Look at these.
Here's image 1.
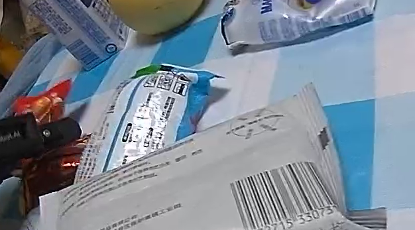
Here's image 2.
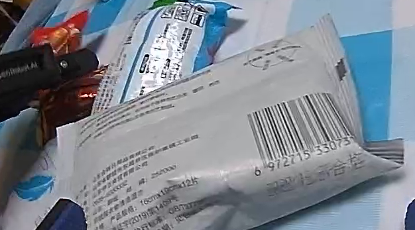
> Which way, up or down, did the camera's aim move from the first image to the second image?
Down
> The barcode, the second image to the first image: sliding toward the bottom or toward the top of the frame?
Toward the bottom
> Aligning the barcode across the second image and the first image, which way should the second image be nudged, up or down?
Down
